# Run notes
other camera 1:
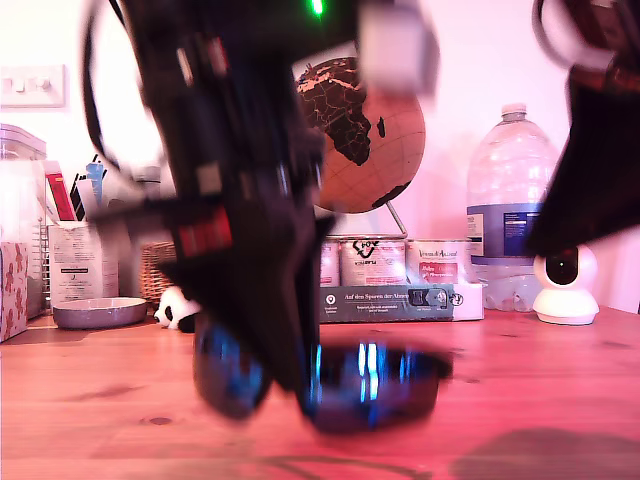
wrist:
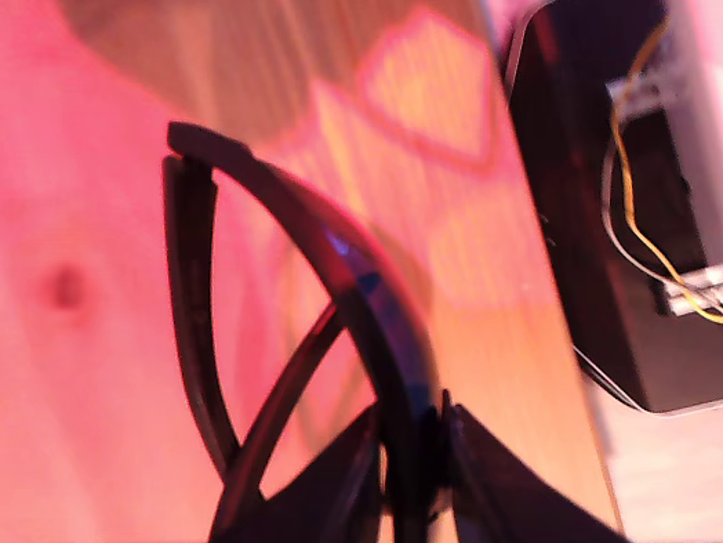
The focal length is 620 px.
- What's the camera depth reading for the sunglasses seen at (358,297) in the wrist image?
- 10.7 cm
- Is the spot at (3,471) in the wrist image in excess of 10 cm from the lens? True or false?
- true
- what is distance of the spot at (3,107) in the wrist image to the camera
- 20.6 cm
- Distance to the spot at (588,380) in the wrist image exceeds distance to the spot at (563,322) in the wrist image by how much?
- 72.5 cm
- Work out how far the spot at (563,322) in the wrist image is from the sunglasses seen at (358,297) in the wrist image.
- 9.0 cm
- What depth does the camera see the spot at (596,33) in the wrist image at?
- 72.0 cm
